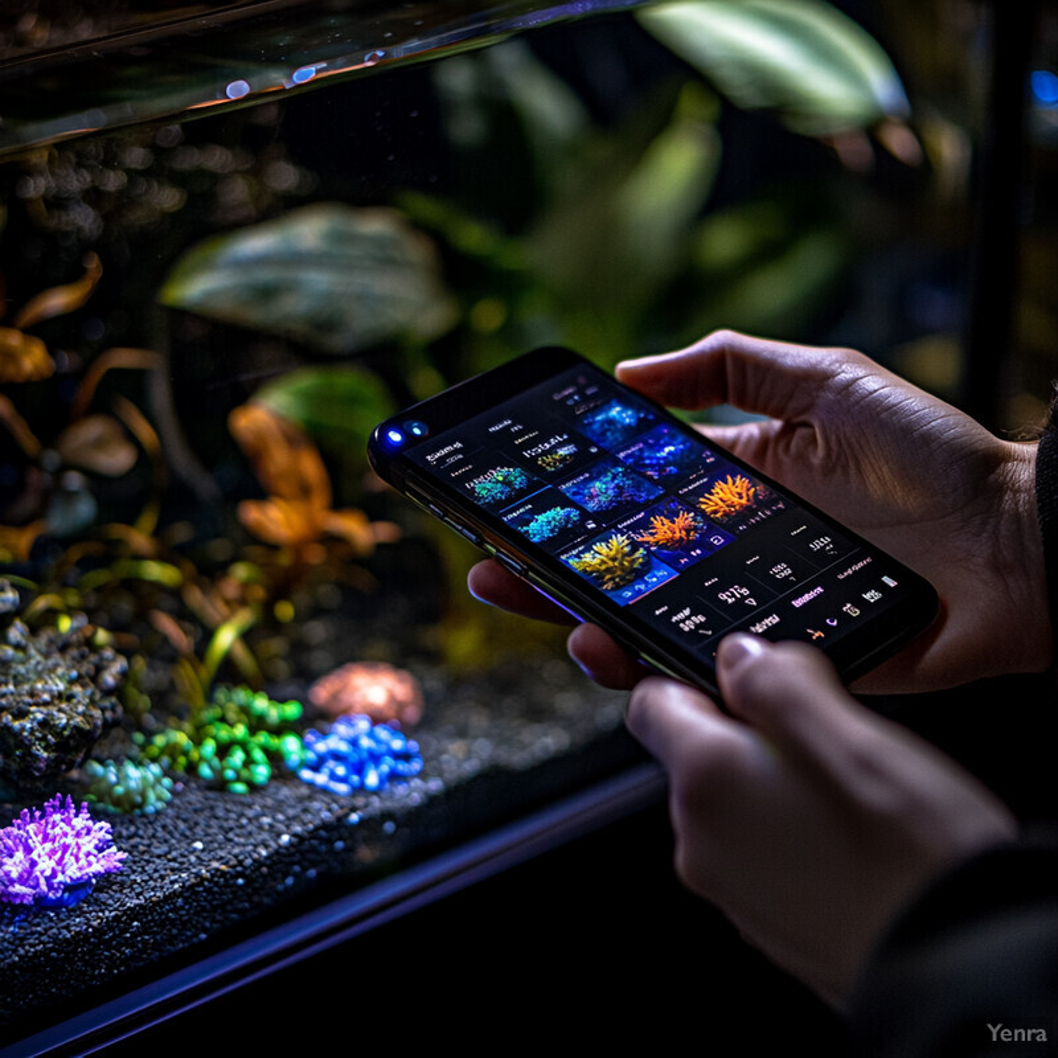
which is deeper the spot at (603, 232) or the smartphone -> the spot at (603, 232)
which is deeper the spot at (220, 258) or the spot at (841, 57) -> the spot at (841, 57)
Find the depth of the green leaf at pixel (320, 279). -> 54.7 cm
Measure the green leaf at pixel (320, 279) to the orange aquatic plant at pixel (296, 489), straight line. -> 7.7 cm
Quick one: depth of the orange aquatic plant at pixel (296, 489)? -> 57.6 cm
